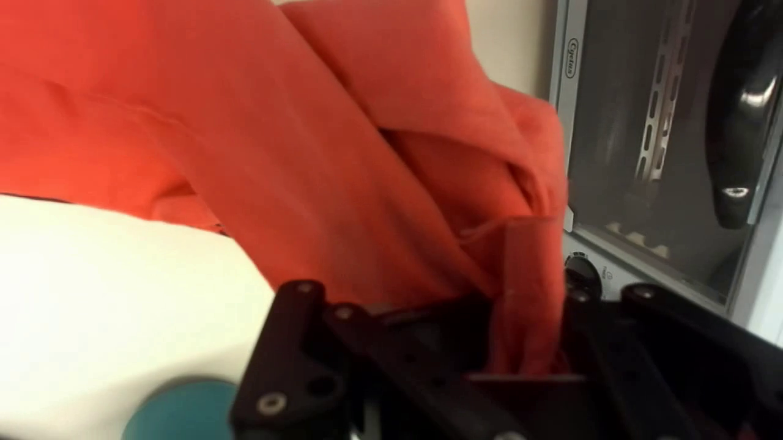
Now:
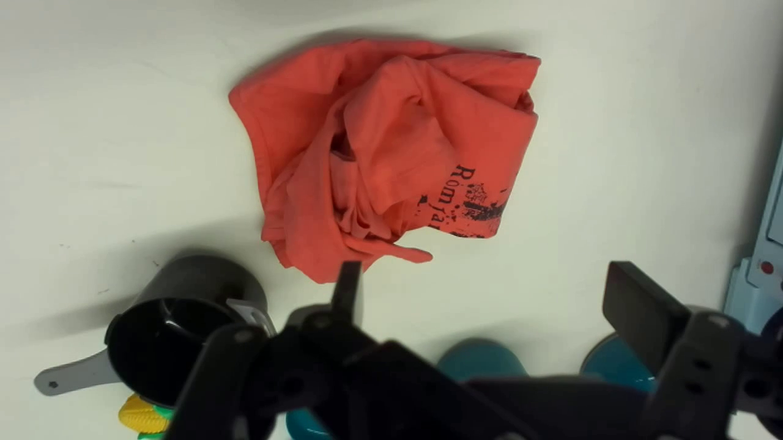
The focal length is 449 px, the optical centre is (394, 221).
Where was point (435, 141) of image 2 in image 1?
out of view
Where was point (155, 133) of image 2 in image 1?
out of view
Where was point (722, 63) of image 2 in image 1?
out of view
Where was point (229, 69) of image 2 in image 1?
out of view
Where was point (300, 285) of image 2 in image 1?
out of view
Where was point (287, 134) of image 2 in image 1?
out of view
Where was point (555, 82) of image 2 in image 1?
out of view
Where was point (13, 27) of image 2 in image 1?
out of view
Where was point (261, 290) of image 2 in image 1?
out of view
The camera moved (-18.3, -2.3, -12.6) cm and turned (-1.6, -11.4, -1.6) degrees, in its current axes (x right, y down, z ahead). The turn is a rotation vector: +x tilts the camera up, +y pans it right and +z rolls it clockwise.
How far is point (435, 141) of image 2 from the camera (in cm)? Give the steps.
Same point in image 1: out of view, so can't triangulate
Depth ~ 33.3 cm
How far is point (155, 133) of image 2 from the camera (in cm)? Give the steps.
Same point in image 1: out of view, so can't triangulate
Depth ~ 36.3 cm
